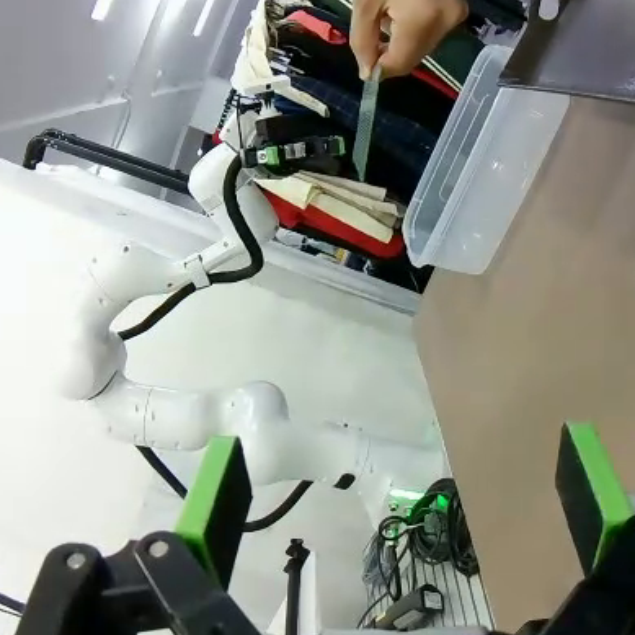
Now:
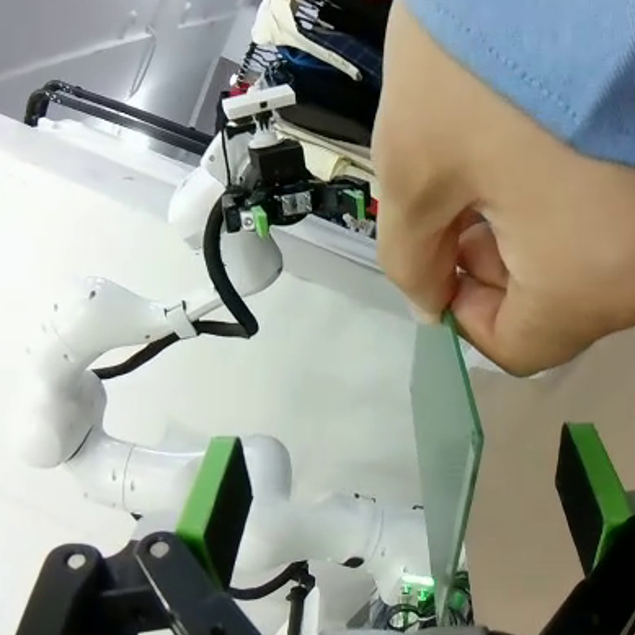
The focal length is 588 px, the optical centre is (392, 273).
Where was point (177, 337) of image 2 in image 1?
[193, 287]
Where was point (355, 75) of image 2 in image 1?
[323, 112]
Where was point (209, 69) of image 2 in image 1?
[179, 137]
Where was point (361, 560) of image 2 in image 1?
[352, 477]
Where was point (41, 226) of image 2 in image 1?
[42, 256]
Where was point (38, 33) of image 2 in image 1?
[30, 89]
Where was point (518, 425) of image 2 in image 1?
[470, 314]
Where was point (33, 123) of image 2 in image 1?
[32, 167]
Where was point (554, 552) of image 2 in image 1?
[503, 376]
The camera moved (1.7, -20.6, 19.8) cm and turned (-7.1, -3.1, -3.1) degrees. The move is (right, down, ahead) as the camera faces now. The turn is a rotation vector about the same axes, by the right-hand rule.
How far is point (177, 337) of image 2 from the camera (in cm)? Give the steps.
Match in image 1: (193, 287)
Lens distortion: too large to triangulate
Depth by eye ≈ 80.4 cm
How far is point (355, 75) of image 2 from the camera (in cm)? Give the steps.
Match in image 1: (323, 112)
Lens distortion: too large to triangulate
Depth by eye ≈ 162.8 cm
